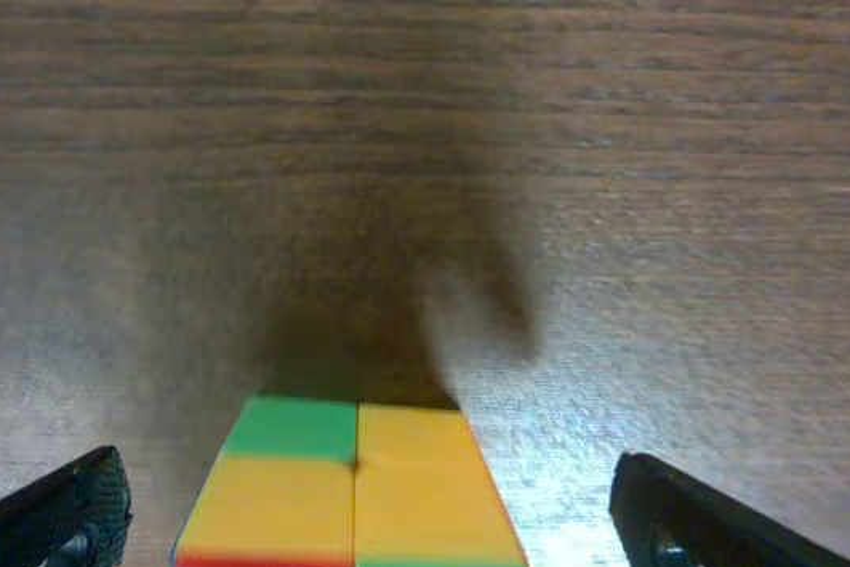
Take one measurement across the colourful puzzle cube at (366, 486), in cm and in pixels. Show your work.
Real span ≈ 4.9 cm
Edges: (204, 486), (493, 486)
Span in the image = 493 - 204 = 289 px
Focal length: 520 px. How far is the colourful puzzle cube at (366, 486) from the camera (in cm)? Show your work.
Depth = focal length × real span / span in the image = 520 × 4.9 / 289 = 8.8 cm
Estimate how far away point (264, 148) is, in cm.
10.6
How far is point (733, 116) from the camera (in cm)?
10.8
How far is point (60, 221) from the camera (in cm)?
10.8
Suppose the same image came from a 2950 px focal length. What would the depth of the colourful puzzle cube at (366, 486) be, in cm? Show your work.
Depth = focal length × real span / span in the image = 2950 × 4.9 / 289 = 50.0 cm
